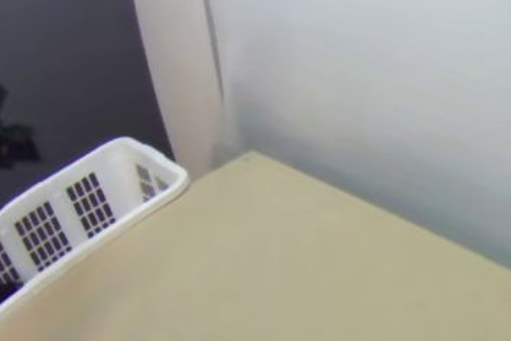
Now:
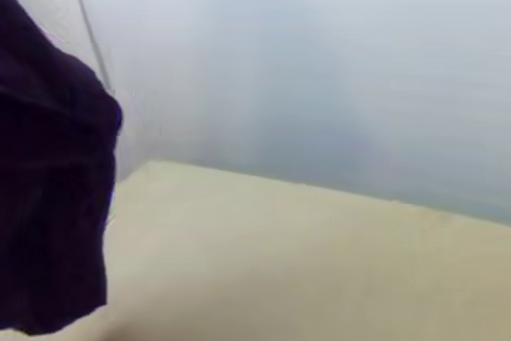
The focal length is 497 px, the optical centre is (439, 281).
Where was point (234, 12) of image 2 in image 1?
[370, 25]
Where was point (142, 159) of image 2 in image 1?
[239, 150]
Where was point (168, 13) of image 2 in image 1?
[293, 8]
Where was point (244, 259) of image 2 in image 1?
[348, 316]
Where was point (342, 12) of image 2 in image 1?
[495, 58]
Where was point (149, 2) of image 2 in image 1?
out of view
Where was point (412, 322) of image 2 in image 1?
out of view
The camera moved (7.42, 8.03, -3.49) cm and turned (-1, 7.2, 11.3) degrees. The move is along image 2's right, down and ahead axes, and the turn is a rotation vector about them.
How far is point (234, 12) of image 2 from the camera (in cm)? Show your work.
In image 1: (370, 25)
Lens distortion: too large to triangulate
Depth by eye ~ 66.2 cm
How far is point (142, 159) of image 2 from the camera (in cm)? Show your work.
In image 1: (239, 150)
Lens distortion: too large to triangulate
Depth by eye ~ 107.9 cm
